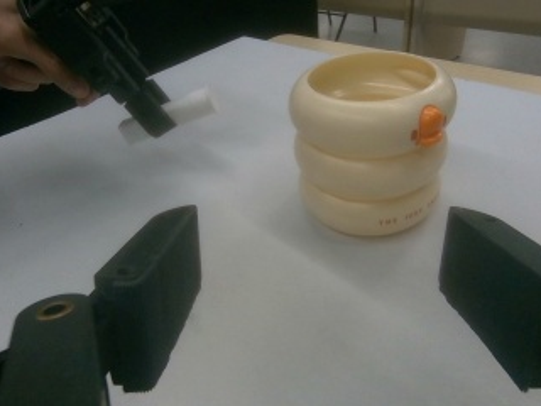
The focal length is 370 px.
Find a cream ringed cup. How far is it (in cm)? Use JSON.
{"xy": [372, 139], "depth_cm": 20.3}
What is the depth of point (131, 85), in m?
0.29
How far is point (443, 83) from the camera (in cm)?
21.0
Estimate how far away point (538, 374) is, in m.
0.07
